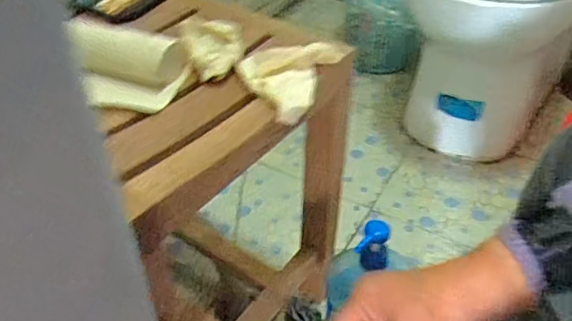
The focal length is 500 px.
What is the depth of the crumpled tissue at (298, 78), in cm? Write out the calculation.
Opposite edges: (335, 42), (277, 121)
Real size ≈ 9.9 cm
Size in the image = sqrt((335 - 277)^2 + (121 - 42)^2) = 98 px
Depth = focal length * real size / size in the image = 500 * 9.9 / 98 = 50.5 cm
